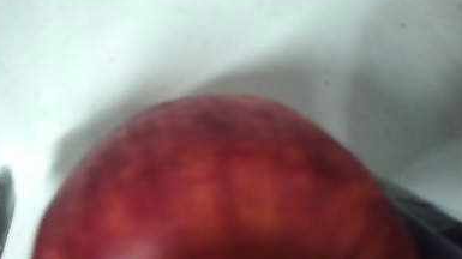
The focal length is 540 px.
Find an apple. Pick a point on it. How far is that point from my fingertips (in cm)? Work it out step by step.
Where the fingertips would meet: at (186, 185), depth ~ 13.4 cm
Apple: at (219, 214), depth ~ 7.3 cm
Ahead = object depth - fingertip depth = 7.3 - 13.4 = -6.1 cm
Right of the fingertips ~ 0.4 cm
Down from the fingertips ~ -0.8 cm
Distance = sqrt(ahead**2 + right**2 + down**2) = sqrt((-6.1)**2 + 0.4**2 + (-0.8)**2) = 6.2 cm
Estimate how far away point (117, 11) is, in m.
0.133
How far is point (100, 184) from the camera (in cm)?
8.0
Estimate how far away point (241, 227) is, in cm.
7.2
